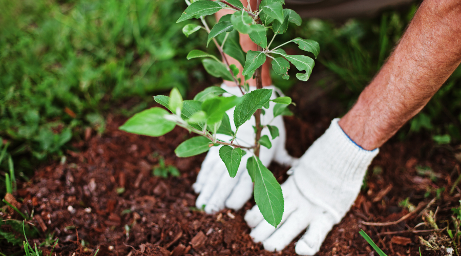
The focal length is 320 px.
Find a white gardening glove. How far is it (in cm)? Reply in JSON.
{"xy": [241, 183], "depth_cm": 53.7}
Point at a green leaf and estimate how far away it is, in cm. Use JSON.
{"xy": [266, 191], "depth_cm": 39.2}
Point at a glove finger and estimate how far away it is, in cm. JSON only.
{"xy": [223, 189], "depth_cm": 53.7}
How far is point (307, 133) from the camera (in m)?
0.64
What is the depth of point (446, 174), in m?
0.55
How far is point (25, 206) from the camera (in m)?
0.51
